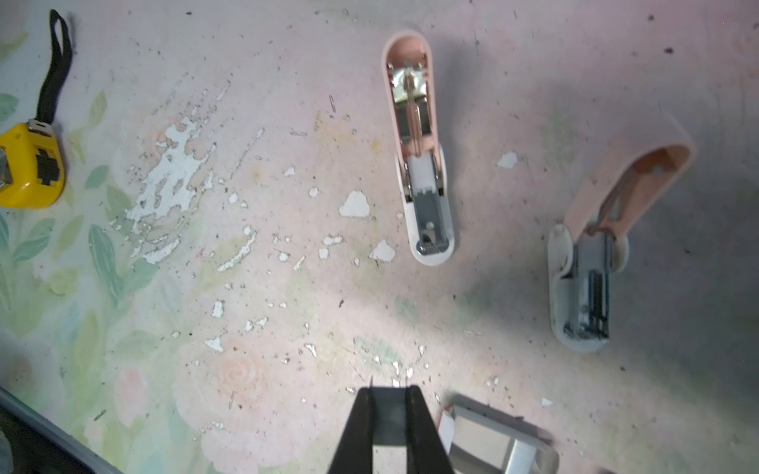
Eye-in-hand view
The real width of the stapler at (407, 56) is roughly 0.9 in.
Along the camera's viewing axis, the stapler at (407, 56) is 4.6 in out.
